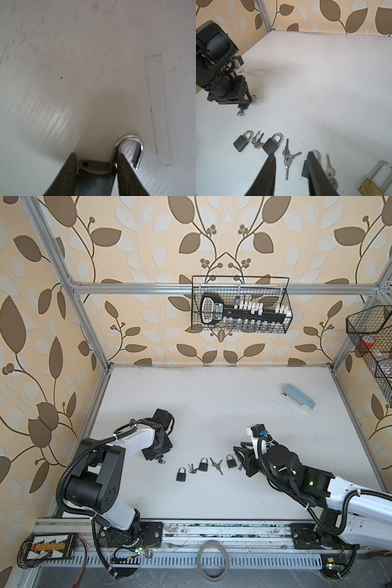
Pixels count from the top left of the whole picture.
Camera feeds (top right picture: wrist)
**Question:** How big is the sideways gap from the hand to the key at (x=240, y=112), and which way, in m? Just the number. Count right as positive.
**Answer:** -0.17

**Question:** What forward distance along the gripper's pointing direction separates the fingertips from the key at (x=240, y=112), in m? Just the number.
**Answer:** 0.24

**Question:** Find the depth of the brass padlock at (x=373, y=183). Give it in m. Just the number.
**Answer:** 0.19

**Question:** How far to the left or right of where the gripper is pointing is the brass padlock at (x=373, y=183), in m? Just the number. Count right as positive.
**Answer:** 0.14

